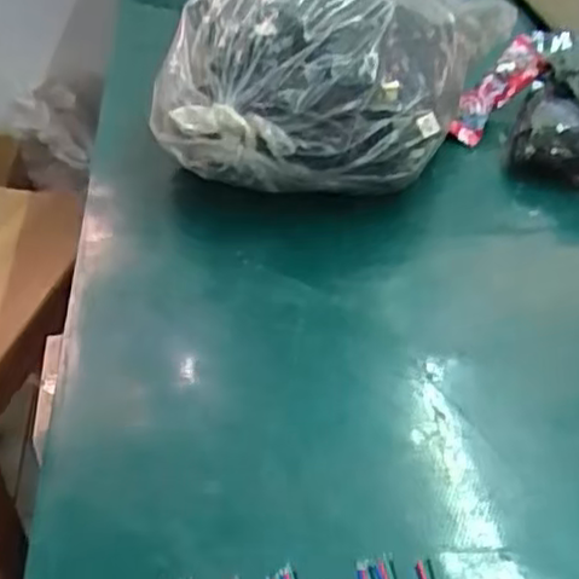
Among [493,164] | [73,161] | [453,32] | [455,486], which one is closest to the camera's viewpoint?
[455,486]

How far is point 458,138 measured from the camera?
0.604 m

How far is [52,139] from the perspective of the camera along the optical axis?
1.468m

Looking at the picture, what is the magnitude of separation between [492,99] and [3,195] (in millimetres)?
566

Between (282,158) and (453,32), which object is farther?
(453,32)

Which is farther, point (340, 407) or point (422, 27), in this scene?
point (422, 27)

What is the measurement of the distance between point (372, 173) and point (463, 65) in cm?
10.6

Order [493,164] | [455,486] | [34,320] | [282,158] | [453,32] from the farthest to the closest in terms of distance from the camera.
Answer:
[34,320] → [493,164] → [453,32] → [282,158] → [455,486]

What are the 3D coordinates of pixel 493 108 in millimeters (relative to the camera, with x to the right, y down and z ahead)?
(152, -135, 625)

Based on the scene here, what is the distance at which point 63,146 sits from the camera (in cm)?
147.8

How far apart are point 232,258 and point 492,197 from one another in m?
0.198

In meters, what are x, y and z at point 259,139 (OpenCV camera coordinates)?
(-0.018, -0.087, 0.481)

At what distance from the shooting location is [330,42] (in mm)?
491

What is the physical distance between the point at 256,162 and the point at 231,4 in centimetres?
11.1

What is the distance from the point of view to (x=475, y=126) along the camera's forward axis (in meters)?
0.608

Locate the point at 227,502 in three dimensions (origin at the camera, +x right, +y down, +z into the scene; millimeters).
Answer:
(-26, 89, 340)

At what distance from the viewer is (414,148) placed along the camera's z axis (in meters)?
0.501

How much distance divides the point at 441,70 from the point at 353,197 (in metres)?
0.095

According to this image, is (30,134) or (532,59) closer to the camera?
(532,59)

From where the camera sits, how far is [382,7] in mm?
504

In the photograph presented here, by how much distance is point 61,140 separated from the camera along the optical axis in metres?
1.475

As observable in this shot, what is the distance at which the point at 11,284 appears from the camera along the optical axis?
0.791 metres

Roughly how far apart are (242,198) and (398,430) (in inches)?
7.93
